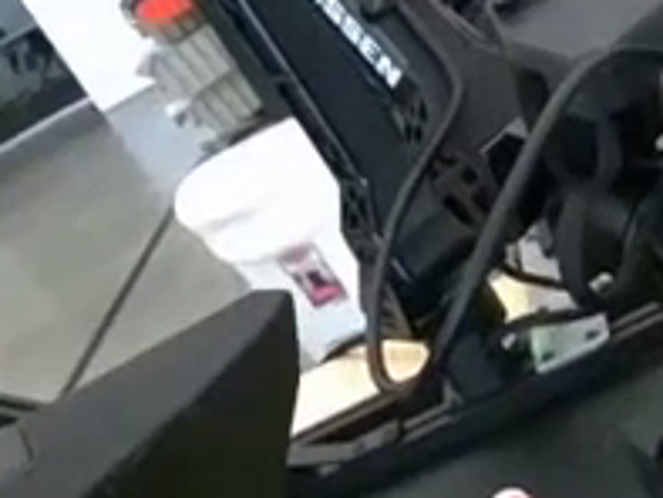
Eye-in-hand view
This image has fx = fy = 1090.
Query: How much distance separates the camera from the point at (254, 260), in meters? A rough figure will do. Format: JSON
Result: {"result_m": 2.60}
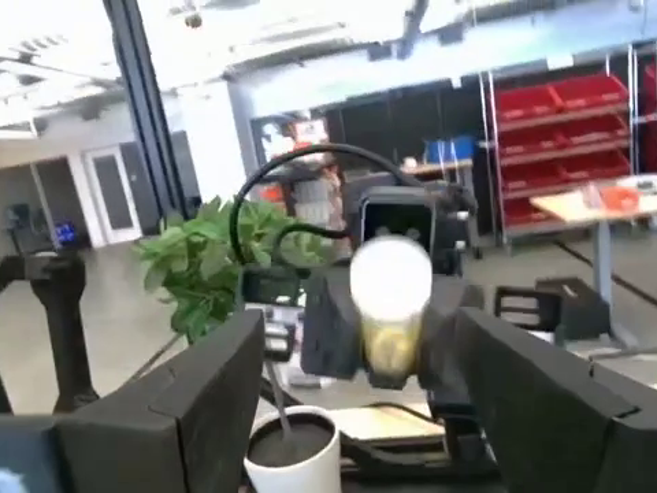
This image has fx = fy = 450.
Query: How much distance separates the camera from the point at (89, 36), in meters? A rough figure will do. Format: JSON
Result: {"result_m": 3.86}
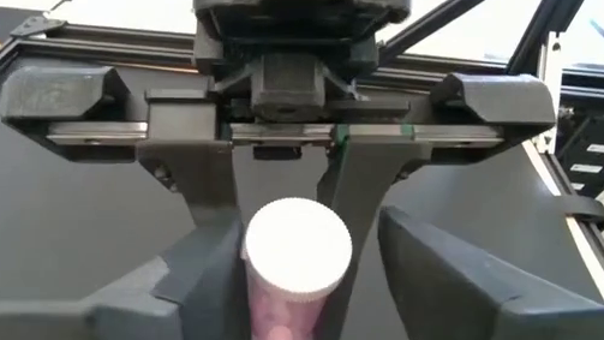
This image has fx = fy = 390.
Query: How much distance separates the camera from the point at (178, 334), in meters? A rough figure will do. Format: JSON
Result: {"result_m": 0.06}
